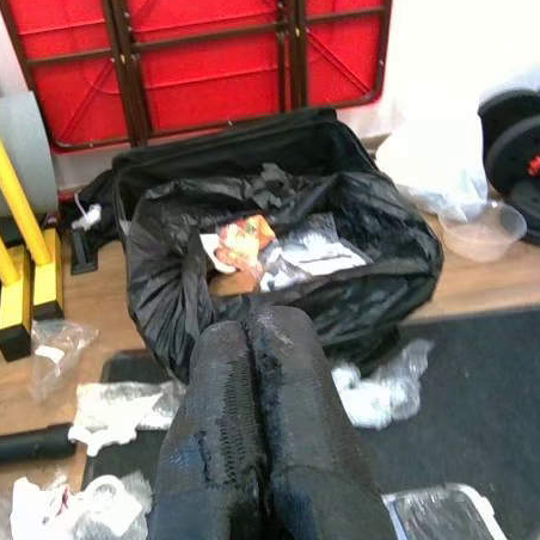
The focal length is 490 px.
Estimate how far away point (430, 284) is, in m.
0.745
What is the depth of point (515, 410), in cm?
74.1
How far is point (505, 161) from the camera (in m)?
1.093
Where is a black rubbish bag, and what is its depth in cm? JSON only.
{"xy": [295, 172], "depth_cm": 98.8}
